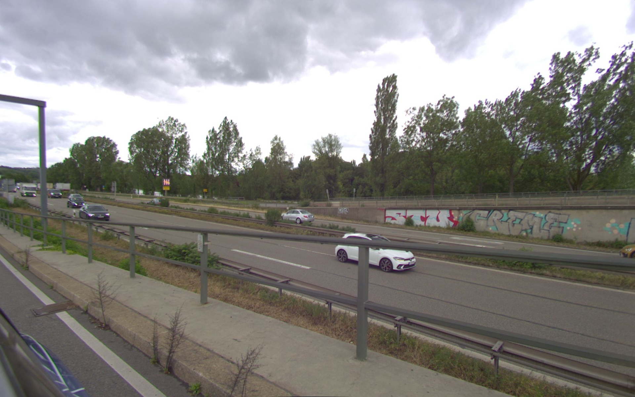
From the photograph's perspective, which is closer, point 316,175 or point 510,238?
point 510,238

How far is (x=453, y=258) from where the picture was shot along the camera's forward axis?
59.0 feet

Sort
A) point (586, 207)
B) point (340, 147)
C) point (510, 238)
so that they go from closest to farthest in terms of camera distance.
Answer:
point (586, 207) < point (510, 238) < point (340, 147)

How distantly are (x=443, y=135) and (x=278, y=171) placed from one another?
33.0 metres

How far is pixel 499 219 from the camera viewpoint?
29.9 m

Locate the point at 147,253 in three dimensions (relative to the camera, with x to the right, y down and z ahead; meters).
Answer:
(-8.04, 2.68, 16.07)

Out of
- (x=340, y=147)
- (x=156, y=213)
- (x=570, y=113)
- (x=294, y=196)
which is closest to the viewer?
(x=570, y=113)

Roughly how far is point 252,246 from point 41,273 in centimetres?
1424

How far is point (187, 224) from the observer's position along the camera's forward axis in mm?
33112

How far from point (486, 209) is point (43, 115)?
3409 cm

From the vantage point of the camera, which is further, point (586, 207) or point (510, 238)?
point (510, 238)

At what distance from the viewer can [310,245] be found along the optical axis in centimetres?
2195

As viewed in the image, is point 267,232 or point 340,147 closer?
point 267,232

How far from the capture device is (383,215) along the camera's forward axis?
3750cm

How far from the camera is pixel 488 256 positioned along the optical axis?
675 inches

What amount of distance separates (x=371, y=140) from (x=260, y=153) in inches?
1273

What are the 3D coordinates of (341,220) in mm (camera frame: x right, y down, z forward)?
(3580, 2808, 40854)

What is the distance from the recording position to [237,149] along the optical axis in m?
76.9

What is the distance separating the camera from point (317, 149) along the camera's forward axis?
5936cm

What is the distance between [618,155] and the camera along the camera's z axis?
3706cm

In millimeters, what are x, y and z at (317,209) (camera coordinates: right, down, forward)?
(681, 1589, 44274)

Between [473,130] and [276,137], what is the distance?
146ft

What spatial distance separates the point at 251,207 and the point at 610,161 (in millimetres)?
52874
